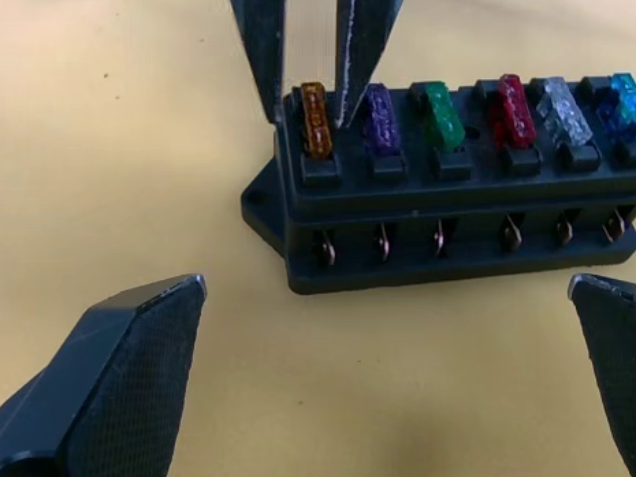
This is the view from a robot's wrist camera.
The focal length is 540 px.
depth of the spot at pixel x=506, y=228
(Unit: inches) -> The spot at pixel x=506, y=228 sits about 5 in away.
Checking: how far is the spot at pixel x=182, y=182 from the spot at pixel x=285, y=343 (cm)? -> Around 6 cm, point to point.
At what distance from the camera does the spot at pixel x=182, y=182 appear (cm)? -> It's about 16 cm away.
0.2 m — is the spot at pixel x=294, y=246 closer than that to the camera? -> Yes.
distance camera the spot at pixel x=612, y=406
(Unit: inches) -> 3 in.
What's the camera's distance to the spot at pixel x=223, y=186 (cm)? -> About 16 cm.
